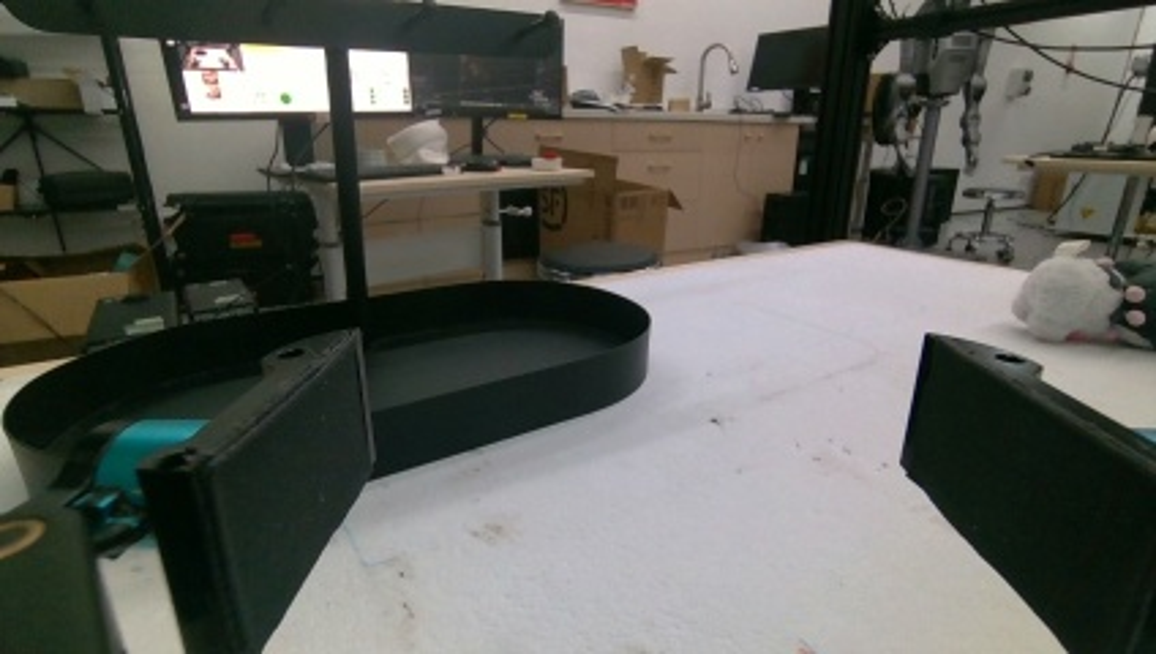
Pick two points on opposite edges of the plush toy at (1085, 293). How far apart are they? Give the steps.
Physical size ≈ 5.4 cm
Edges: (1082, 339), (1088, 260)
Apparent size = √((1088 − 1082)² + (339 − 260)²) = 79 px
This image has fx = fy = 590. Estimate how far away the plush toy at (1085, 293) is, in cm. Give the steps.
Distance from the camera = focal length × physical size / apparent size = 590 × 5.4 / 79 = 40.3 cm
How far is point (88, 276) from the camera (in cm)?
192.4
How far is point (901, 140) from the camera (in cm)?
348.0
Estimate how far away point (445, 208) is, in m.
2.21
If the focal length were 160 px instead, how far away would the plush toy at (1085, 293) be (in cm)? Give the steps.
Distance from the camera = focal length × physical size / apparent size = 160 × 5.4 / 79 = 10.9 cm
